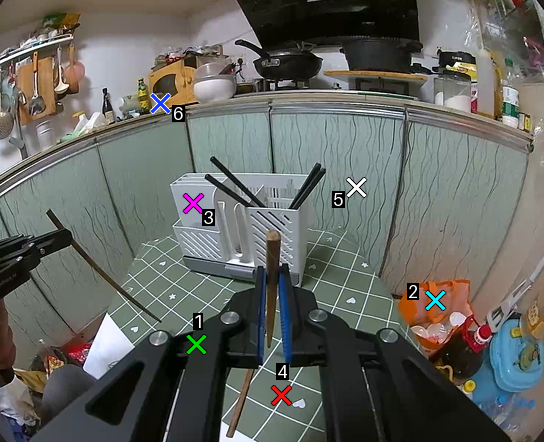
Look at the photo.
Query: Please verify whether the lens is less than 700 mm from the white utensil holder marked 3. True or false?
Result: true
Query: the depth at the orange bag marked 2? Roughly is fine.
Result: 522 mm
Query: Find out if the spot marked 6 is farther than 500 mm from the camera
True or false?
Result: true
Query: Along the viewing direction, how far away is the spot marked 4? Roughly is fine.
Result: 234 mm
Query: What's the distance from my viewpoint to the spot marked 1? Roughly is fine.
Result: 65 mm
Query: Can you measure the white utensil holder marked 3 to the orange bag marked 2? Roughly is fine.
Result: 693 mm
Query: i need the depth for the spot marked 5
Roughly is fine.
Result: 700 mm
